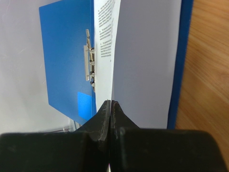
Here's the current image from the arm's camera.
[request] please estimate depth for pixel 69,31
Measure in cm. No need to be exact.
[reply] 37 centimetres
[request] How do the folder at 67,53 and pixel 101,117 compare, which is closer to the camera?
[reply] Pixel 101,117
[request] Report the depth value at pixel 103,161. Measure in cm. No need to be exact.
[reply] 6 centimetres
